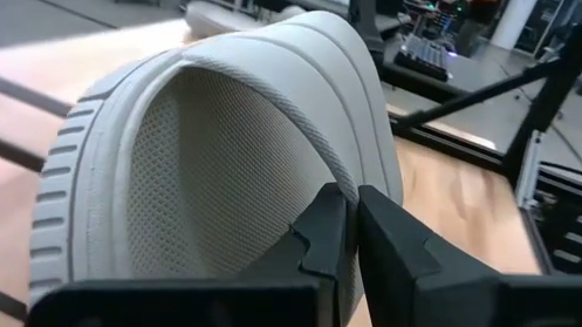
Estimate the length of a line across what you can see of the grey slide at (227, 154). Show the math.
Actual size ≈ 12.0 cm
Opposite edges: (36, 204), (386, 113)
Apparent size = √((386 − 36)² + (204 − 113)²) = 362 px
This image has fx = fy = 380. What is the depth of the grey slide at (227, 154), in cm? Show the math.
Depth = focal length × actual size ÷ apparent size = 380 × 12.0 ÷ 362 = 12.6 cm
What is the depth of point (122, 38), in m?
0.81
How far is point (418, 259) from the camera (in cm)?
6.4
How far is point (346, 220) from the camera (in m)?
0.08
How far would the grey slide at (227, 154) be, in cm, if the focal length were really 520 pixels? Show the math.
Depth = focal length × actual size ÷ apparent size = 520 × 12.0 ÷ 362 = 17.2 cm
